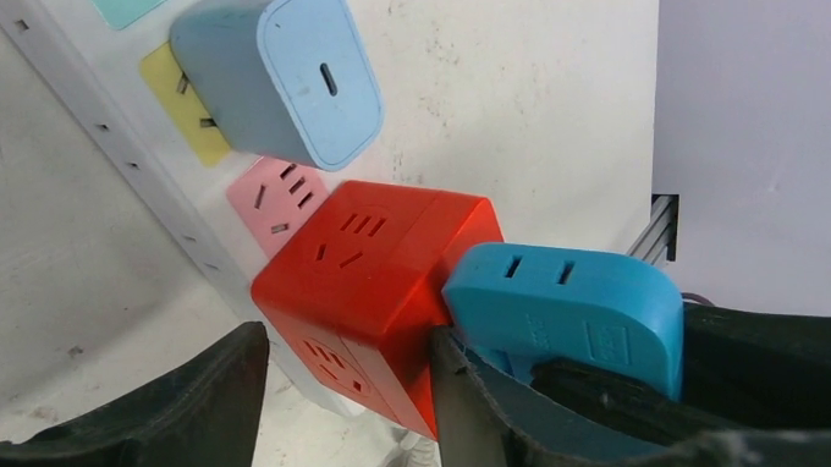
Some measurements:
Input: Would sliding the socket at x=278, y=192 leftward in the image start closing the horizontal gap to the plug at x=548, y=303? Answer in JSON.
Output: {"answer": "no"}
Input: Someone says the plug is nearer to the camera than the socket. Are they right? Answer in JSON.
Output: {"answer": "yes"}
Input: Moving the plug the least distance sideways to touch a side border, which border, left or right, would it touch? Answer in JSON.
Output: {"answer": "right"}
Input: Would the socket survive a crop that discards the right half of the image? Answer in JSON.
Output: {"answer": "yes"}
